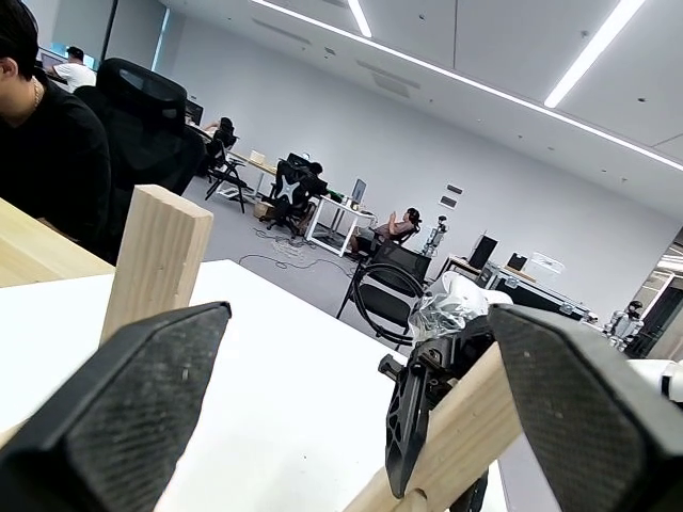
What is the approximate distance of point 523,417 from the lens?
78 millimetres

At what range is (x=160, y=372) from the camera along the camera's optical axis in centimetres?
6.4

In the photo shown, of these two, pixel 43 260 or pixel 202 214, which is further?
pixel 43 260

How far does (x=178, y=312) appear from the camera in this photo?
7.7 centimetres

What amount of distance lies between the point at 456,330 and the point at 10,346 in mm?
456

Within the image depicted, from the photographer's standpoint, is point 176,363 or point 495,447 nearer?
point 176,363

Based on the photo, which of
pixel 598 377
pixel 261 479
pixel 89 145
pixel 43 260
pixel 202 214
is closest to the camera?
pixel 598 377

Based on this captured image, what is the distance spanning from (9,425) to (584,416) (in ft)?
1.352

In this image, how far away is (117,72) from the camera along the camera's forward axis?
1028mm

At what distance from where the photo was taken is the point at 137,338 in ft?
0.200

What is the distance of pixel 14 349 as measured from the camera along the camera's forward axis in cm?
33.9

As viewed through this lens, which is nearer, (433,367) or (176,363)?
(176,363)

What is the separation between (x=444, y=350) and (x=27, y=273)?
609 millimetres

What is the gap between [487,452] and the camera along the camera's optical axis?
19.1 cm

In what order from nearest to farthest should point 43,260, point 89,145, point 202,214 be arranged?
point 202,214 < point 43,260 < point 89,145

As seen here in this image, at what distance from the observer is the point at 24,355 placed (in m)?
0.338

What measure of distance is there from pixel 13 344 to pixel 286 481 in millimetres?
329

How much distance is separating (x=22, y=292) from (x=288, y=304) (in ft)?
1.391

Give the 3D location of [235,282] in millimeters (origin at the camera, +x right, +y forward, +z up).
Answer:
(-259, 719, -4)

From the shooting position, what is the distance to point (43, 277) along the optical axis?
0.488 m

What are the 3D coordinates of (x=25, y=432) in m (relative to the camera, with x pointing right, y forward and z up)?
(-0.043, 0.042, -0.020)

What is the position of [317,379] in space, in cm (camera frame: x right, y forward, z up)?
(-5.5, 52.8, -16.2)

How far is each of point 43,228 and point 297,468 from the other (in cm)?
66.8
